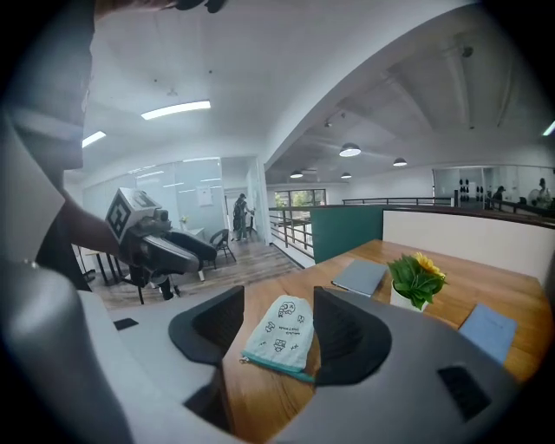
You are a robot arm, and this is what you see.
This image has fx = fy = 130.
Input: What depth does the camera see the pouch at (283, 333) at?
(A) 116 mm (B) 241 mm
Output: (B) 241 mm
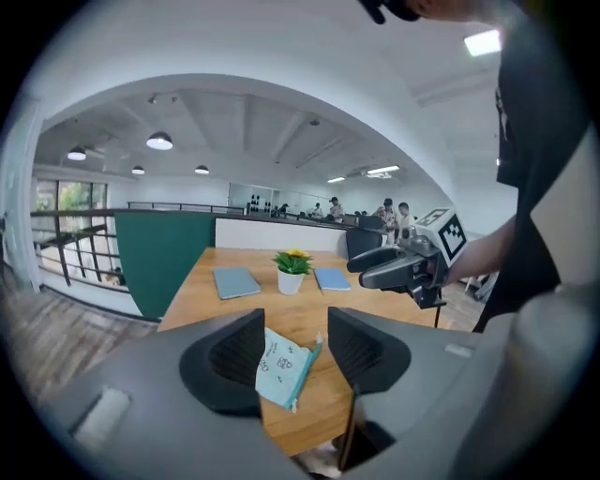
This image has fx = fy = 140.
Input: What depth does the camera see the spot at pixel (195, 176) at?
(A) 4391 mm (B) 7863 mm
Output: (A) 4391 mm
